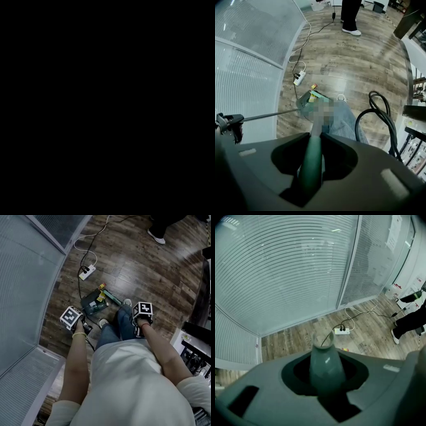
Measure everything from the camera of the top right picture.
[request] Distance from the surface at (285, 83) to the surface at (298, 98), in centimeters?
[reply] 35.6 centimeters
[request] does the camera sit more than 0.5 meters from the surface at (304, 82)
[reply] Yes
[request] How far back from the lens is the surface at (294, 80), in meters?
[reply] 0.825 meters
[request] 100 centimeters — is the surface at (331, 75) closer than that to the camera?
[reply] Yes
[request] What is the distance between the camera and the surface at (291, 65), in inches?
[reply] 32.7 inches
